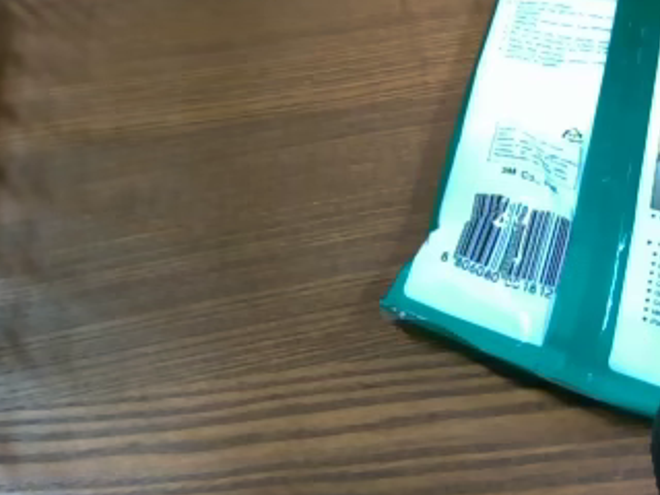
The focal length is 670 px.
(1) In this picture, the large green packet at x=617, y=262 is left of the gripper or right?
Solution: right
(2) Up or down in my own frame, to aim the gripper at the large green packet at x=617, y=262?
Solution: down
